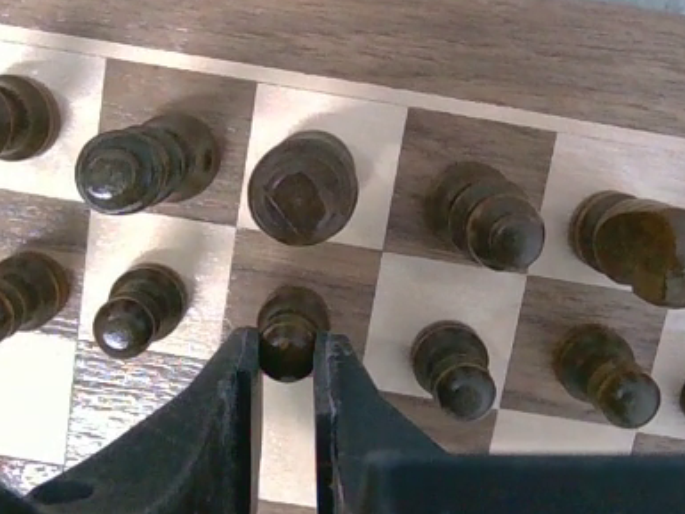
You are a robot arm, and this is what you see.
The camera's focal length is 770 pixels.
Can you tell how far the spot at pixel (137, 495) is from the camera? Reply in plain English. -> The camera sees the spot at pixel (137, 495) at a depth of 2.9 inches.
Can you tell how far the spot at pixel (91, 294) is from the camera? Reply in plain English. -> The camera sees the spot at pixel (91, 294) at a depth of 6.4 inches.
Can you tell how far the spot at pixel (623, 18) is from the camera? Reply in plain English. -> The camera sees the spot at pixel (623, 18) at a depth of 6.0 inches.
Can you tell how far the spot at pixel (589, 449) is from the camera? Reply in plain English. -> The camera sees the spot at pixel (589, 449) at a depth of 6.7 inches.
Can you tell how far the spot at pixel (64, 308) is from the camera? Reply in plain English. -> The camera sees the spot at pixel (64, 308) at a depth of 6.4 inches.
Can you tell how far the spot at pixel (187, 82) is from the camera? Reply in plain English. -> The camera sees the spot at pixel (187, 82) at a depth of 6.1 inches.
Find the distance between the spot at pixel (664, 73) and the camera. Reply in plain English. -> The camera depth at the spot at pixel (664, 73) is 6.1 inches.
